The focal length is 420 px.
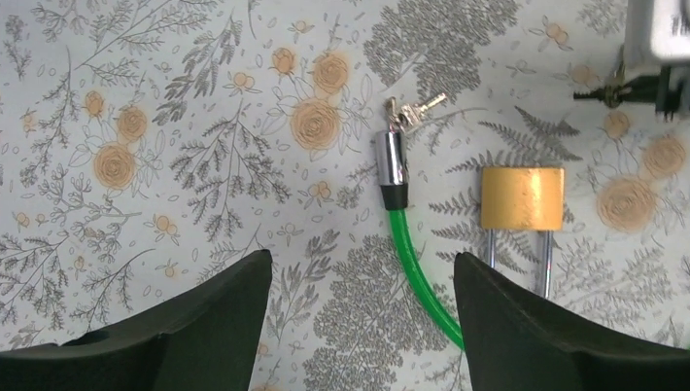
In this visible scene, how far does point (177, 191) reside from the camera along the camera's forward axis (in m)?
0.360

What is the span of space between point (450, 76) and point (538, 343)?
265 mm

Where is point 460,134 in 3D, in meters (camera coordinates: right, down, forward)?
(0.086, -0.045, 0.309)

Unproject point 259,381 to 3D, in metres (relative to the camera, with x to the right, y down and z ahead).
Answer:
(-0.072, 0.159, 0.356)

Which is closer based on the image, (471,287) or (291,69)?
(471,287)

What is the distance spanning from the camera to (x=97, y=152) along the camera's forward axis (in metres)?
0.373

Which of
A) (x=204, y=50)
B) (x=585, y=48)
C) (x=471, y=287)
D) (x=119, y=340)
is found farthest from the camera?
(x=204, y=50)

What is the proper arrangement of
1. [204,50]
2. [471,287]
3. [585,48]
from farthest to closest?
[204,50]
[585,48]
[471,287]

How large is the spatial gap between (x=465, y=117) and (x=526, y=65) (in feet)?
0.183

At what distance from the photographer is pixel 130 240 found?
37.2 cm

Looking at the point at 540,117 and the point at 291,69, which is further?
the point at 291,69

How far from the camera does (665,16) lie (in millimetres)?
129

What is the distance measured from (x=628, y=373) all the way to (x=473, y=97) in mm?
281

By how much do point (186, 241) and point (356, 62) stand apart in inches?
8.06

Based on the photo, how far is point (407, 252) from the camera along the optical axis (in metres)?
0.312

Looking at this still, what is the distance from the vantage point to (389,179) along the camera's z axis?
30.3 cm

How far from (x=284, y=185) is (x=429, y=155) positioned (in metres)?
0.117

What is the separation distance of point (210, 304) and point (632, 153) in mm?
308

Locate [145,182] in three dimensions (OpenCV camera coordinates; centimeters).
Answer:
(-17.0, -1.1, 36.5)

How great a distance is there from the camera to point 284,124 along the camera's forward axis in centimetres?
33.7

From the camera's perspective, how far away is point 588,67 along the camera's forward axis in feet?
0.945

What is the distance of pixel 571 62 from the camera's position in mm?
290
